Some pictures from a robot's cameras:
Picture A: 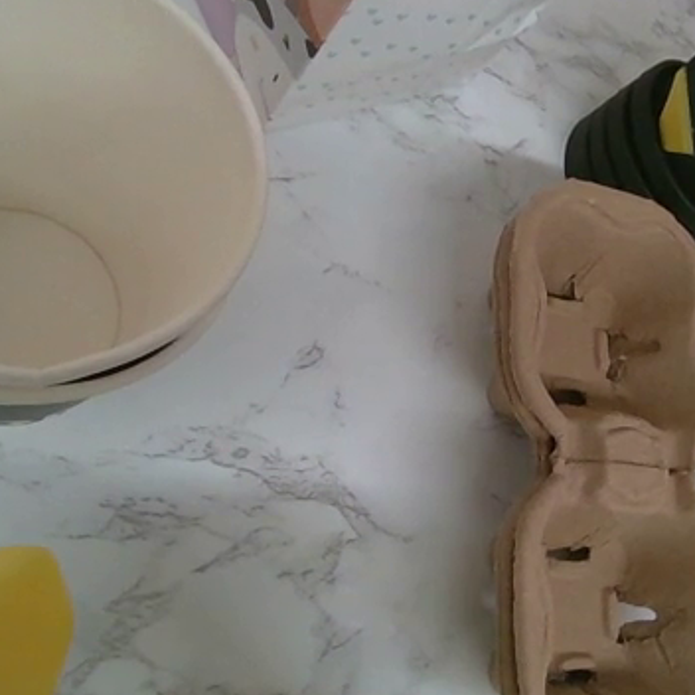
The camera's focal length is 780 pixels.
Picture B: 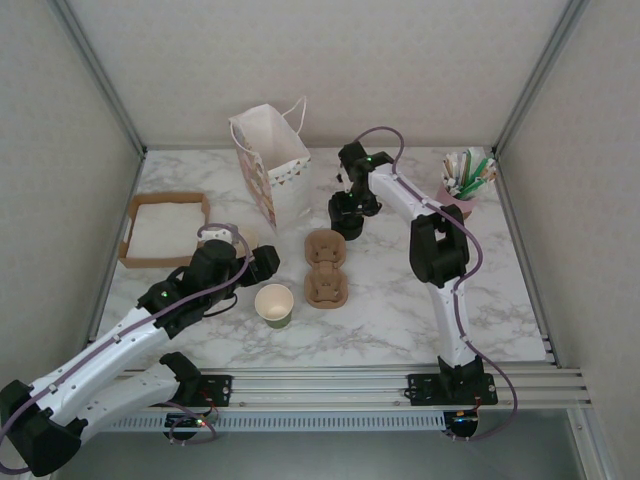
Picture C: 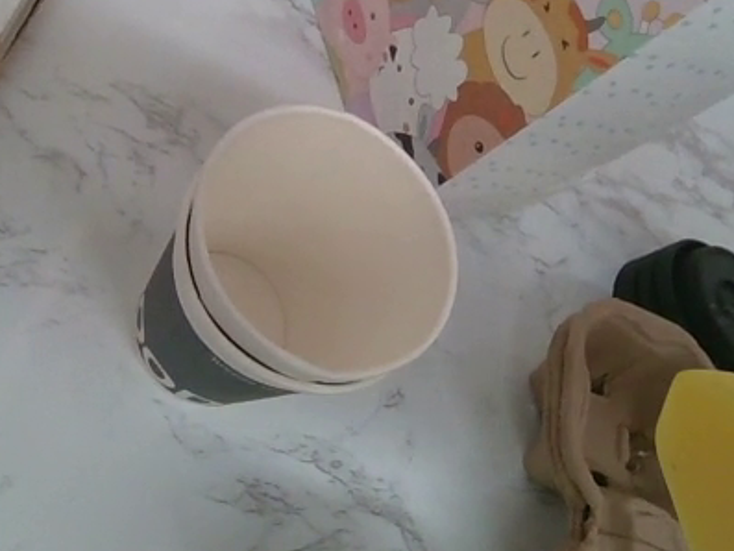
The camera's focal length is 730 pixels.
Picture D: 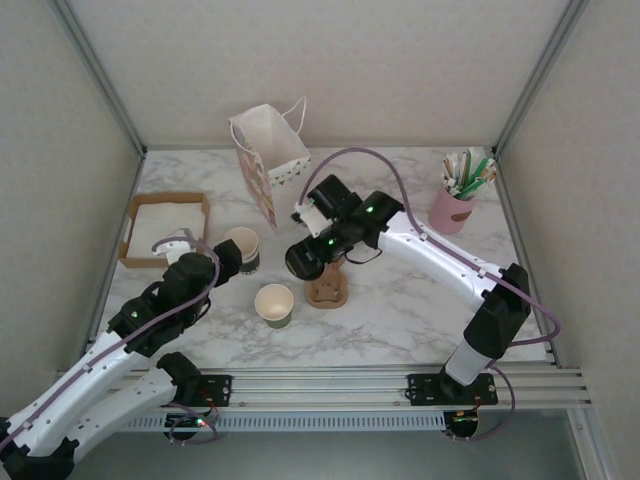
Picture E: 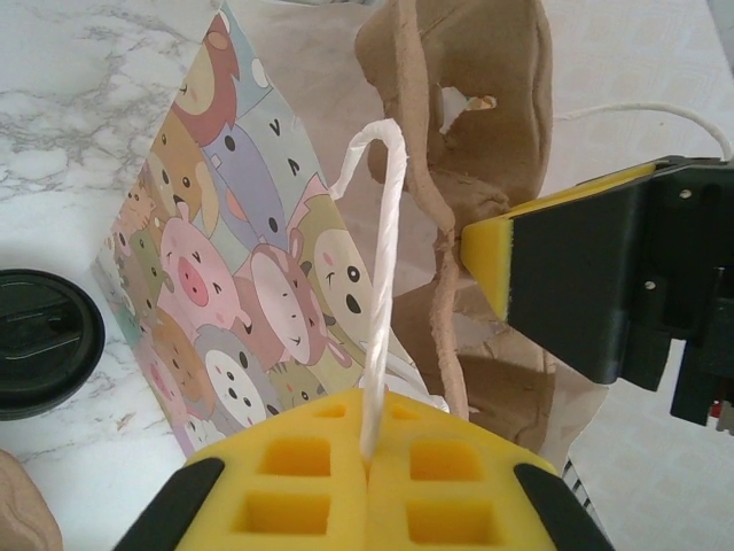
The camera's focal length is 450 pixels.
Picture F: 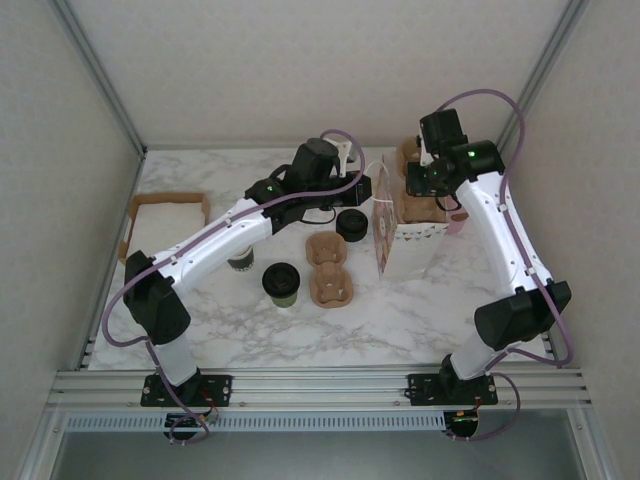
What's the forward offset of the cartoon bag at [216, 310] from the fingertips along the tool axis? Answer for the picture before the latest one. Around 11.3 cm
